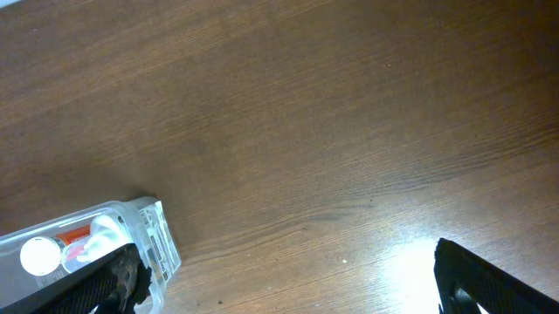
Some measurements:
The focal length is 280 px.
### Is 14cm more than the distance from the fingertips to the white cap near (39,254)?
no

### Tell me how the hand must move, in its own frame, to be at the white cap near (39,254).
left by 21.2cm, down by 11.2cm and forward by 11.7cm

